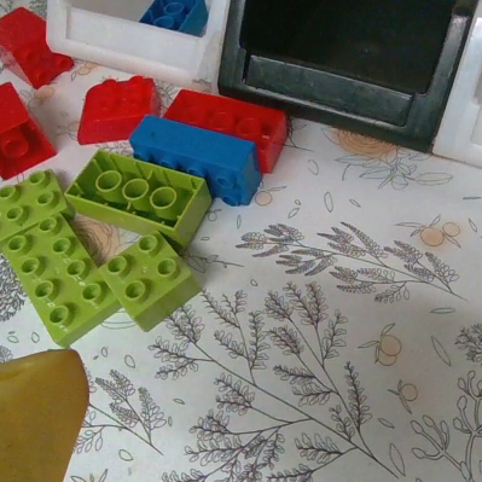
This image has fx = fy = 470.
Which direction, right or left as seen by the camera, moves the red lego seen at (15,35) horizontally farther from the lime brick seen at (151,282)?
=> Left.
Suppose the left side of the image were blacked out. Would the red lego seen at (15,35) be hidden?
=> Yes.
